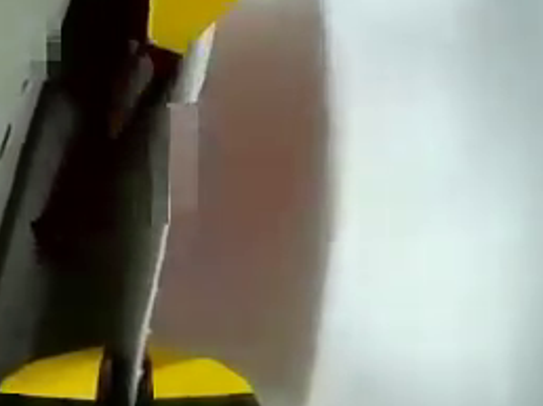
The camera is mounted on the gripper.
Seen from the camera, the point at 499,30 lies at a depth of 14.7 centimetres.
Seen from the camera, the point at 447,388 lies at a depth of 12.3 centimetres.
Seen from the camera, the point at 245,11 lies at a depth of 22.5 centimetres.
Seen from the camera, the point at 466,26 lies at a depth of 15.6 centimetres.
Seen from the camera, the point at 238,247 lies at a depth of 18.1 centimetres.
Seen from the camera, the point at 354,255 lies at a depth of 15.5 centimetres.
